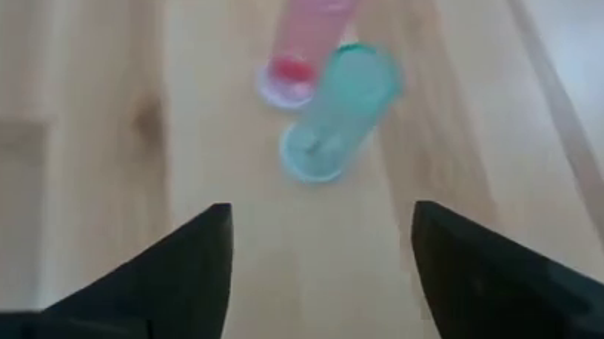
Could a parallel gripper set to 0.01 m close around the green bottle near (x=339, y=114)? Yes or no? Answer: No
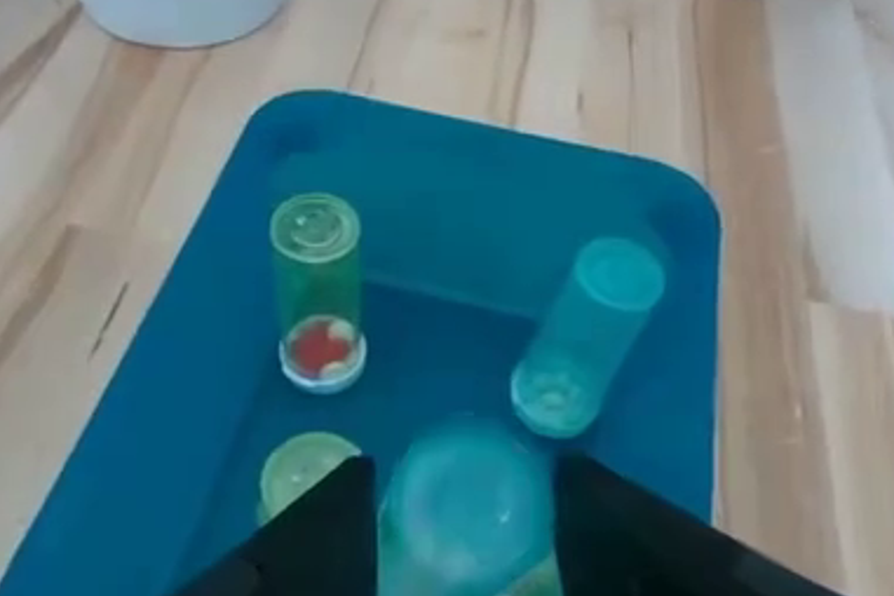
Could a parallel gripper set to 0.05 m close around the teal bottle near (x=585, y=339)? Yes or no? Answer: Yes
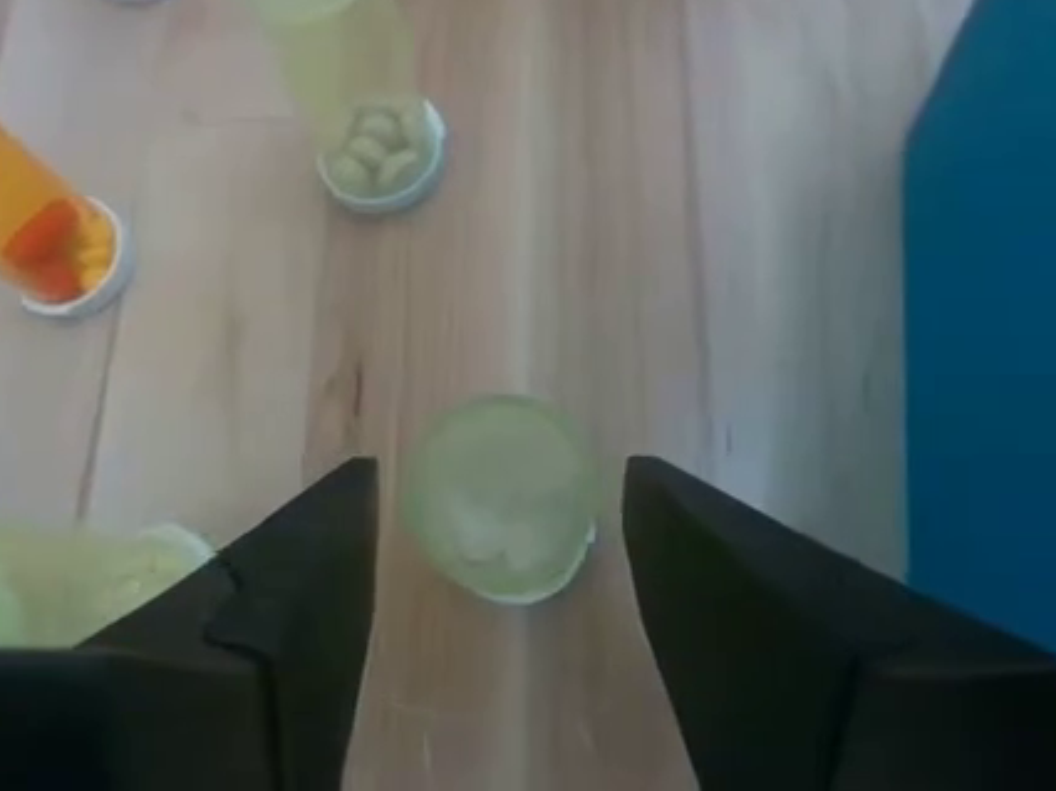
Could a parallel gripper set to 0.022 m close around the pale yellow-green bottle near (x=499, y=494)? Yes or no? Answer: No
